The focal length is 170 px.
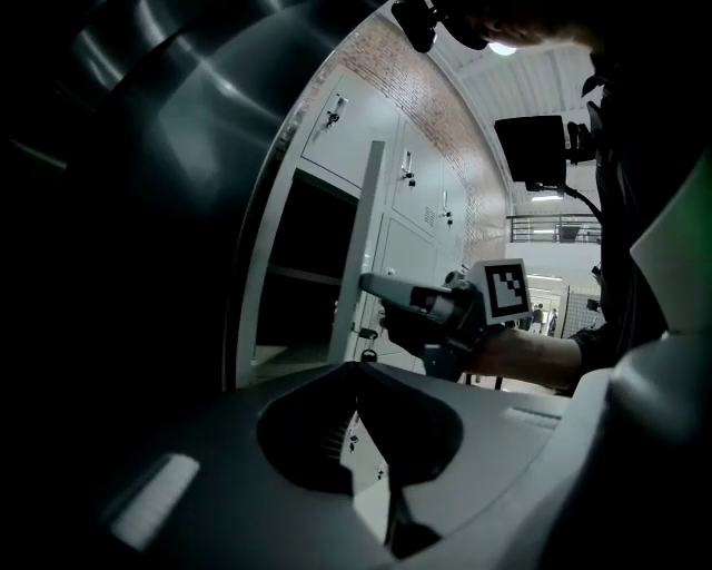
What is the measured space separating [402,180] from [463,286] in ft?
1.584

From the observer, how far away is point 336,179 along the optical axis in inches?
14.24

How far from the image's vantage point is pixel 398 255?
20.00 inches

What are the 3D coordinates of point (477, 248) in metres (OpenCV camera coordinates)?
(1.758, -0.503, 2.118)

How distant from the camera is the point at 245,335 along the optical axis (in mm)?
284

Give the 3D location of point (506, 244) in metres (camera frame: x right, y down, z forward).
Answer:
(4.023, -1.048, 3.580)

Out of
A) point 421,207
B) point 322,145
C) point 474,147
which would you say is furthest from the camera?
point 474,147

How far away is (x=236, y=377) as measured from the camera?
10.70 inches

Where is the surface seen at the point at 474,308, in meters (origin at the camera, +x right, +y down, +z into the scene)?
(0.113, 0.025, 0.141)

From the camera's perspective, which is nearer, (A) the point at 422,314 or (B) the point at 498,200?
(A) the point at 422,314

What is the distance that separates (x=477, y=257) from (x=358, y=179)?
8.037ft

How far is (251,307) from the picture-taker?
0.951ft

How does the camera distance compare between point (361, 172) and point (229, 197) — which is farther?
point (361, 172)

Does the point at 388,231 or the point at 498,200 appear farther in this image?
the point at 498,200

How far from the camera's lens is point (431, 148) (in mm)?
593

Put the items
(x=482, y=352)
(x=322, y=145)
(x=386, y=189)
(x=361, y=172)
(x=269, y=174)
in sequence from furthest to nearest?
1. (x=386, y=189)
2. (x=361, y=172)
3. (x=322, y=145)
4. (x=269, y=174)
5. (x=482, y=352)

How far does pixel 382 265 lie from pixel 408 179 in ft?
1.074

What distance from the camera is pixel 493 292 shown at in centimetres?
13.7

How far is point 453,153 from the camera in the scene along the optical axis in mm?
1626

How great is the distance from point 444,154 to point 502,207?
3481mm

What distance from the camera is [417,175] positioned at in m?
0.540

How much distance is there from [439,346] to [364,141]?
20.77 inches

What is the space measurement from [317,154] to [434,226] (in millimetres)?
503
